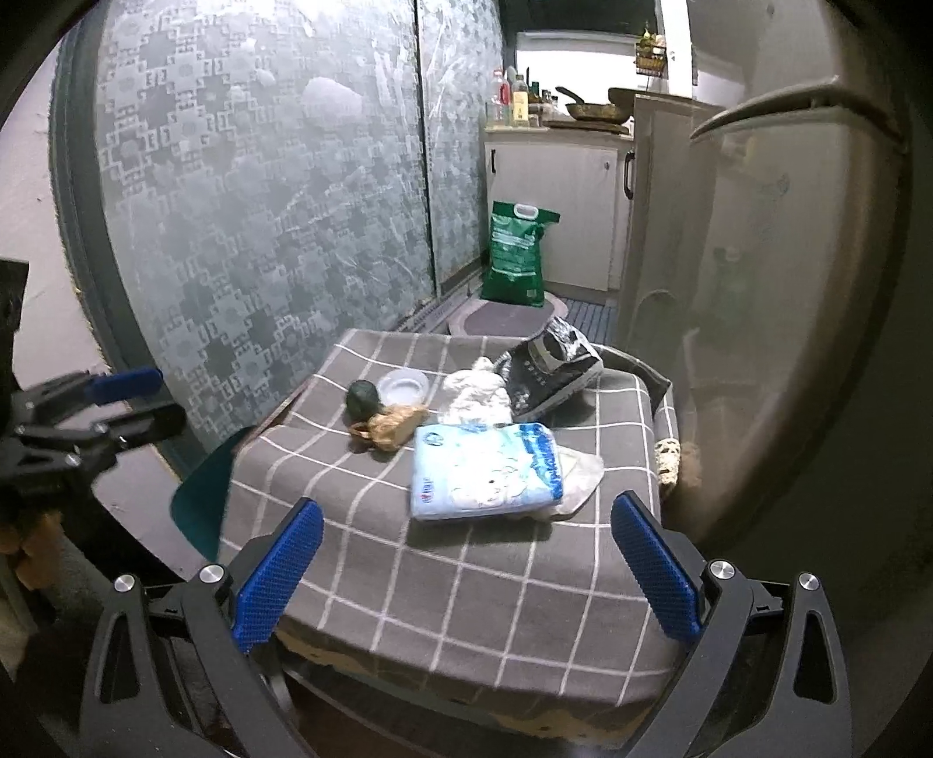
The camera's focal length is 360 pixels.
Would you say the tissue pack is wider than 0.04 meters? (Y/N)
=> Y
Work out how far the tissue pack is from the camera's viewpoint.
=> 0.176 meters
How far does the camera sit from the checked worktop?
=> 0.150 meters
